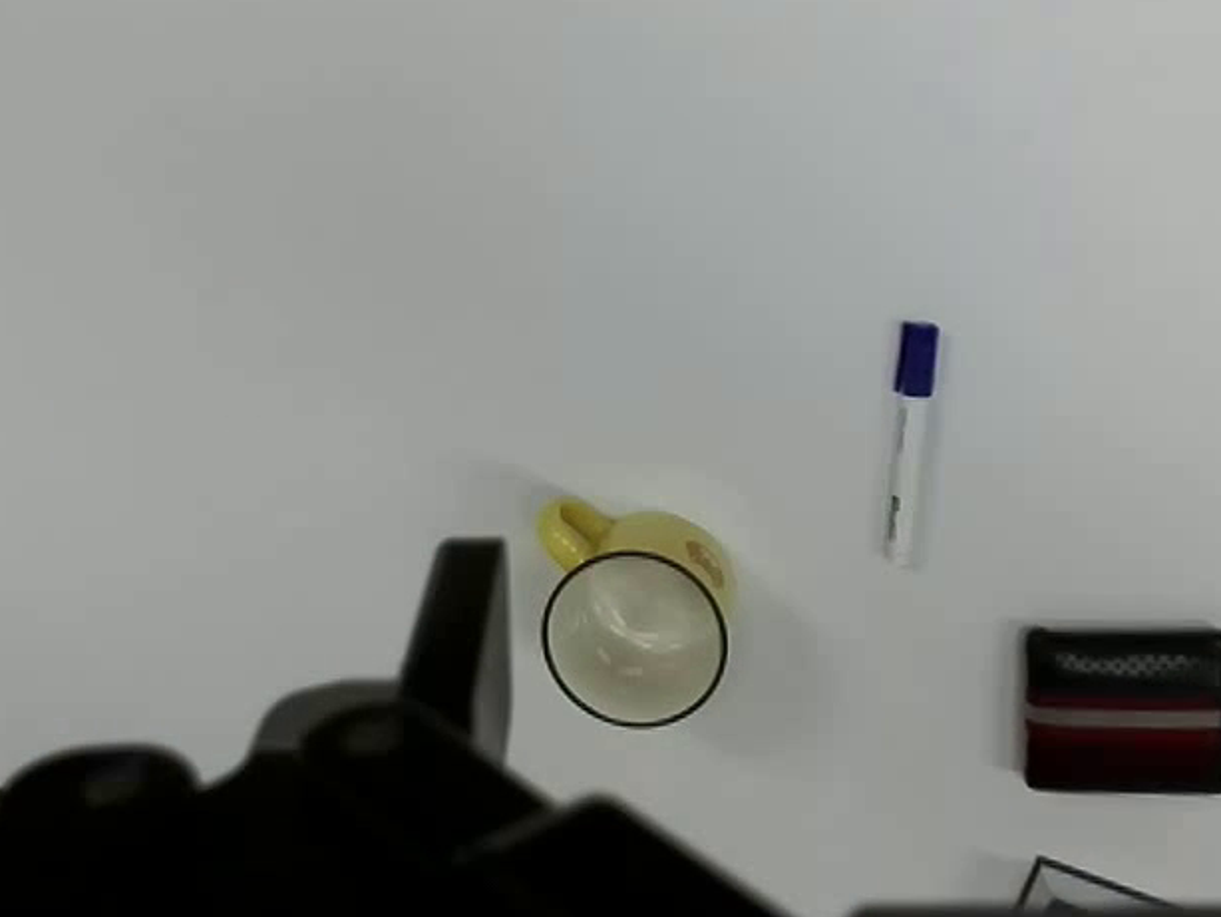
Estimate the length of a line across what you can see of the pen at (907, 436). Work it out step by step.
True span ≈ 13.3 cm
Opposite edges: (894, 563), (920, 322)
Apparent span = √((920 − 894)² + (563 − 322)²) = 242 px
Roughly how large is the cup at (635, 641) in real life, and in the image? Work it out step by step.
True span ≈ 11.2 cm
Opposite edges: (635, 514), (635, 727)
Apparent span = 727 − 514 = 213 px
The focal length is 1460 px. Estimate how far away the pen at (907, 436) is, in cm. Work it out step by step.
Depth = focal length × true span ÷ apparent span = 1460 × 13.3 ÷ 242 = 80.2 cm
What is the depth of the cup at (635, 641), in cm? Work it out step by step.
Depth = focal length × true span ÷ apparent span = 1460 × 11.2 ÷ 213 = 76.8 cm
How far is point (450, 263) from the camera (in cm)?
79.9
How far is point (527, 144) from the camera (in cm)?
77.5
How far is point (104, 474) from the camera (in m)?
0.868
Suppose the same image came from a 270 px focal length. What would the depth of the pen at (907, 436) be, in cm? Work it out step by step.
Depth = focal length × true span ÷ apparent span = 270 × 13.3 ÷ 242 = 14.8 cm
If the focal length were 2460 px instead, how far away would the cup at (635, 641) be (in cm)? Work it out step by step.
Depth = focal length × true span ÷ apparent span = 2460 × 11.2 ÷ 213 = 129.4 cm
